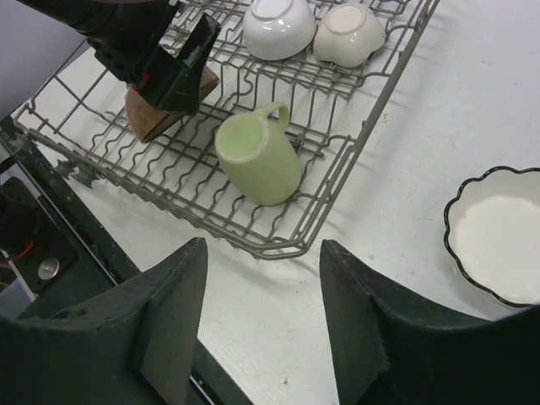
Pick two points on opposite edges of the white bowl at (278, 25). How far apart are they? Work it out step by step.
Actual size ~ 10.3 cm
Edge pixels: (243, 30), (315, 30)
Apparent size = 315 - 243 = 72 px
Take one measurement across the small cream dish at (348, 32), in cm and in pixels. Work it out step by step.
Actual size ~ 9.2 cm
Edge pixels: (318, 26), (383, 45)
Apparent size = sqrt((383 - 318)**2 + (45 - 26)**2) = 68 px
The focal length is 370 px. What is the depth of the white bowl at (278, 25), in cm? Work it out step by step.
Depth = focal length * actual size / apparent size = 370 * 10.3 / 72 = 52.9 cm
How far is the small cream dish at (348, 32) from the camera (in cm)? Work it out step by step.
Depth = focal length * actual size / apparent size = 370 * 9.2 / 68 = 50.1 cm
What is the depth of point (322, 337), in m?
0.375
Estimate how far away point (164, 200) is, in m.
0.466
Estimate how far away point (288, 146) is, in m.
0.398
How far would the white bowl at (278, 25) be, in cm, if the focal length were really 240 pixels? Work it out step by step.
Depth = focal length * actual size / apparent size = 240 * 10.3 / 72 = 34.3 cm
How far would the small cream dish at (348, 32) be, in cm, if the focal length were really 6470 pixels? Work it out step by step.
Depth = focal length * actual size / apparent size = 6470 * 9.2 / 68 = 875.4 cm
